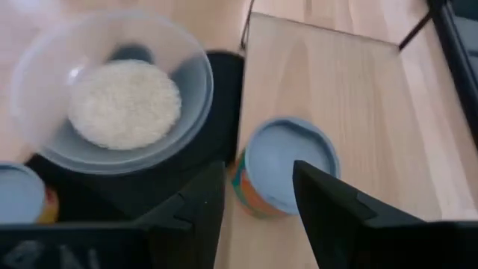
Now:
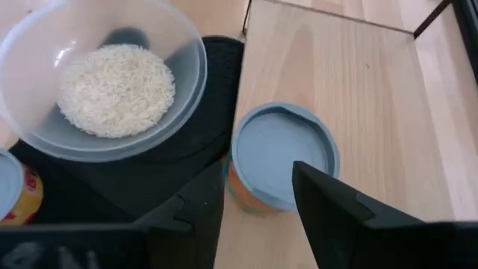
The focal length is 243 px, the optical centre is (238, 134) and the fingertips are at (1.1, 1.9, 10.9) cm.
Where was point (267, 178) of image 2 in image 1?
[276, 186]
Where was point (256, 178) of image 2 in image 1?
[268, 186]
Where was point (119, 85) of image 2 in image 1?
[127, 99]
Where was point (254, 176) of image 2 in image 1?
[266, 184]
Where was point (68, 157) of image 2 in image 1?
[82, 170]
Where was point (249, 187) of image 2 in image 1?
[263, 196]
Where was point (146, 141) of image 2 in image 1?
[157, 153]
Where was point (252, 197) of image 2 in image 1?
[264, 204]
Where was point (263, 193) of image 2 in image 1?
[275, 200]
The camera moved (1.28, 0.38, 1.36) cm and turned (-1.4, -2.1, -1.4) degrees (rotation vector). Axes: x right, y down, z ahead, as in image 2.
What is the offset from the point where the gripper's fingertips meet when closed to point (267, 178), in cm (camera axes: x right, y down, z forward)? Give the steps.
Match in image 1: (276, 186)
Lens distortion: small
With the camera's turn undone = (276, 186) rotated by (1.4, 2.1, 1.4) degrees = (284, 181)
Disparity in x = 284 - 267 = 17 px
Pixels from centre = 284 - 238 = 46 px
Depth = (focal length · move right - pixels from centre · move ahead) / disparity = (243 · 1.28 - 46 · 1.36) / 17 = (311.04 - 62.56) / 17 = 248.48 / 17 = 14.6 cm
Right of the camera = (x - centre x) · depth / focal length = (267 - 238) · 14.6 / 243 = 1.7 cm
Down from the camera = (y - centre y) · depth / focal length = (178 - 134) · 14.6 / 243 = 2.6 cm
From the fingertips = (right, down, depth) - fingertips = (1.7, 2.6, 14.6) - (1.1, 1.9, 10.9) = (0.6, 0.7, 3.7) cm
If I closed now, would that point be between the fingertips? no
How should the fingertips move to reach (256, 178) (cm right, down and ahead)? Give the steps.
Match in image 1: (268, 186)
Lens distortion: small
With the camera's turn undone = (268, 186) rotated by (1.4, 2.1, 1.4) degrees = (276, 181)
Disparity in x = 276 - 256 = 20 px
Pixels from centre = 276 - 238 = 38 px
Depth = (focal length · move right - pixels from centre · move ahead) / disparity = (243 · 1.28 - 38 · 1.36) / 20 = (311.04 - 51.68) / 20 = 259.36 / 20 = 13.0 cm
Right of the camera = (x - centre x) · depth / focal length = (256 - 238) · 13.0 / 243 = 1.0 cm
Down from the camera = (y - centre y) · depth / focal length = (178 - 134) · 13.0 / 243 = 2.4 cm
From the fingertips = (right, down, depth) - fingertips = (1.0, 2.4, 13.0) - (1.1, 1.9, 10.9) = (-0.1, 0.5, 2.1) cm
If I closed now, would that point be between the fingertips? no
